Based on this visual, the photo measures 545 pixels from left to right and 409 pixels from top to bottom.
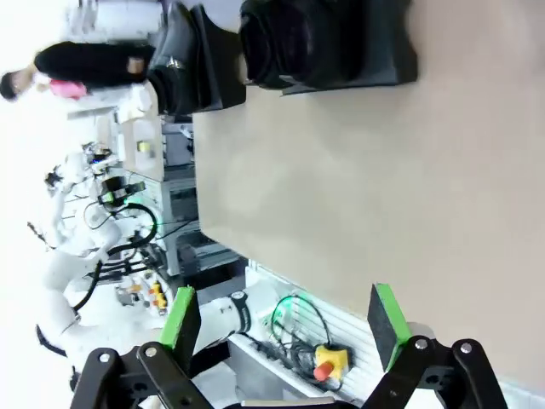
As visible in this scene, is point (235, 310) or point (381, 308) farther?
point (235, 310)

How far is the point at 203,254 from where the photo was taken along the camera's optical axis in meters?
2.10

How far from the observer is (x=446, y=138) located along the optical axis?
1.142 ft

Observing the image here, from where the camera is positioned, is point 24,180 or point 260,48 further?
point 24,180

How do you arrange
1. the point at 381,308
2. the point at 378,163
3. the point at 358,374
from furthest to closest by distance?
the point at 358,374, the point at 378,163, the point at 381,308

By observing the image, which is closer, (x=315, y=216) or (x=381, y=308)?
(x=381, y=308)

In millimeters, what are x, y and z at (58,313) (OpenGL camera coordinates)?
(-539, -259, -610)

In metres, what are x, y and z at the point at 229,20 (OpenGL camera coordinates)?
(-0.114, 0.487, -0.688)

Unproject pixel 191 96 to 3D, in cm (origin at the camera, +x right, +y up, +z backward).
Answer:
(-18.1, 24.8, -62.9)

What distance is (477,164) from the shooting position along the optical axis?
0.32 m

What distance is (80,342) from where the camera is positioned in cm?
59.2

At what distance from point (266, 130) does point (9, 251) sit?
4028 mm

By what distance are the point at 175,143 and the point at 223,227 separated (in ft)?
7.25

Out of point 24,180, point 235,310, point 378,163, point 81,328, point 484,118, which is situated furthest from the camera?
point 24,180

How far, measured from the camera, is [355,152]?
1.540 ft

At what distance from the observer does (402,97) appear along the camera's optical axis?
38.7 centimetres

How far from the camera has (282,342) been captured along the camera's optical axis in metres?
0.89

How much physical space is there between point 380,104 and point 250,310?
2.236ft

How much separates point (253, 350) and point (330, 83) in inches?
38.24

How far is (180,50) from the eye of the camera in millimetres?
580

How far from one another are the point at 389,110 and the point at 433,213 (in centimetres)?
15.8

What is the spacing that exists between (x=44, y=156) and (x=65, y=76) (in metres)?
2.61

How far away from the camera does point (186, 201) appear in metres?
2.33
